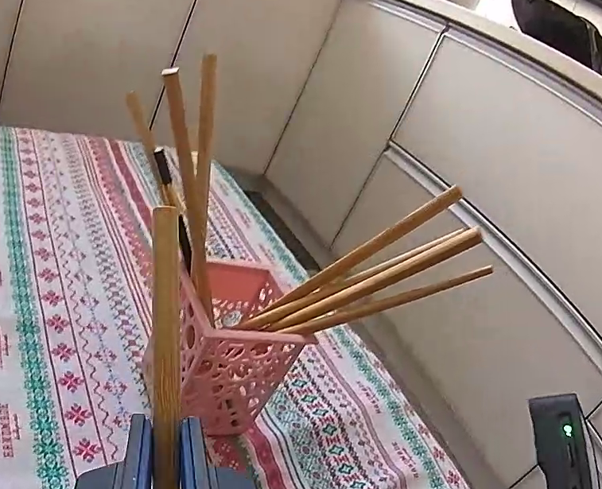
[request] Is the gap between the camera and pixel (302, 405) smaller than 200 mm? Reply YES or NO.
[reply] NO
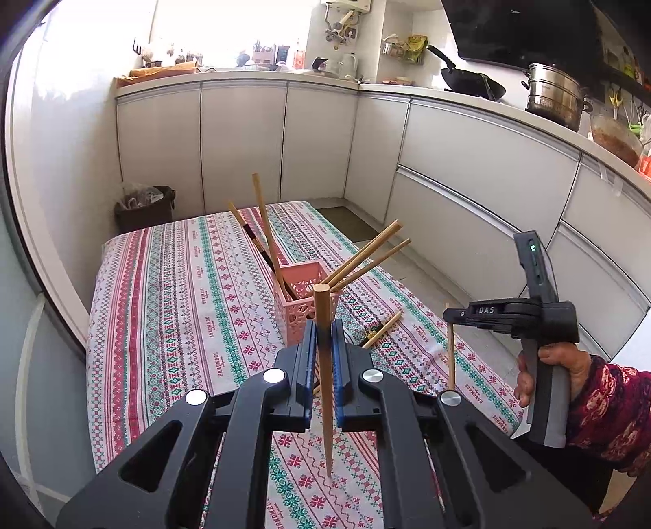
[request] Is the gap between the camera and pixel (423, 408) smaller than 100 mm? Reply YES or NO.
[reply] YES
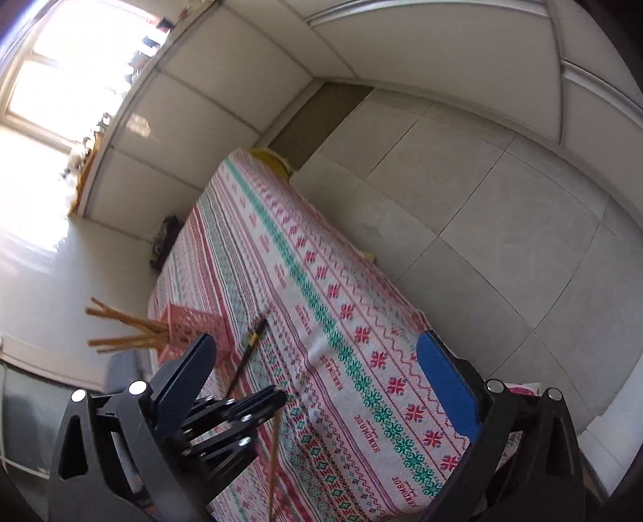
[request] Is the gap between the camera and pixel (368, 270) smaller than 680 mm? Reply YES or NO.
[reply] YES
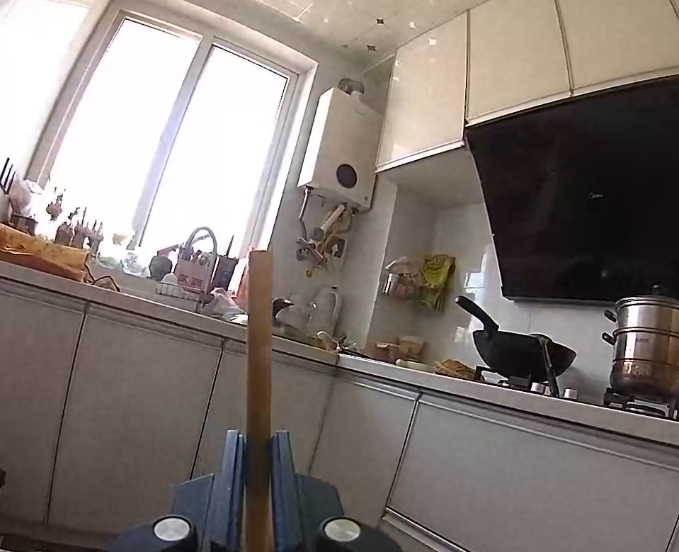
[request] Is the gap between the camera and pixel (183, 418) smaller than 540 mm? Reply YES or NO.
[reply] NO
